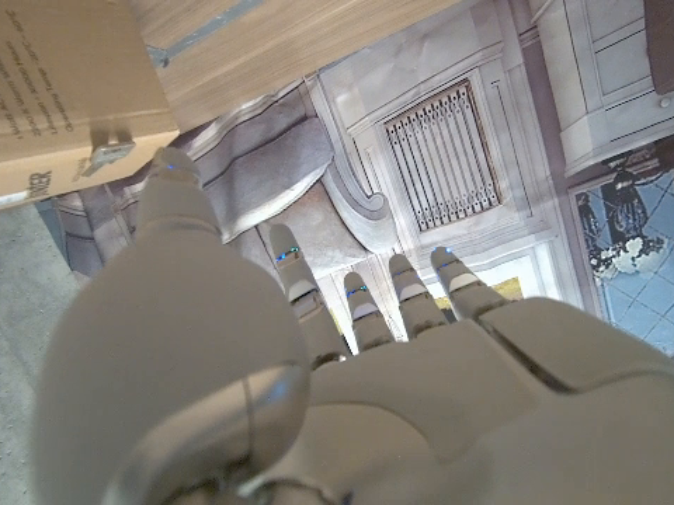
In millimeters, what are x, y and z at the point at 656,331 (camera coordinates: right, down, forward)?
(526, 121, 516)

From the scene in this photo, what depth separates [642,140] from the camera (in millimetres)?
450

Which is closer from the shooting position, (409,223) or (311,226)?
(409,223)

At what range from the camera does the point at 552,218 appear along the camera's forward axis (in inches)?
20.07

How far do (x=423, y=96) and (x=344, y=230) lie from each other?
25.2 centimetres

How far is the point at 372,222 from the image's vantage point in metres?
0.595

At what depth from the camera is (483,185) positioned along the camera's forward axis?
0.522 metres

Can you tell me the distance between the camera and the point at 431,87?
50.3cm

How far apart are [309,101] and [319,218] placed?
193mm

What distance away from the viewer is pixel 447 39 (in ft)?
1.574

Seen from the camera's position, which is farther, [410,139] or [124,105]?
[410,139]

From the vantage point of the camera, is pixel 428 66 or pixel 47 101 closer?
pixel 47 101

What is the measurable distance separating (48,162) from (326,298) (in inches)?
20.76

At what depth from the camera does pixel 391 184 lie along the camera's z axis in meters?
0.567

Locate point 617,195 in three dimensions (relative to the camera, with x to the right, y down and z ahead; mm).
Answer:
(421, -78, 476)

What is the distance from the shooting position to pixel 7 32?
173 mm

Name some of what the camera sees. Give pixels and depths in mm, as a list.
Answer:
- cardboard box (10, 97): 173 mm

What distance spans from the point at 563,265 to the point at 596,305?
3.35 inches
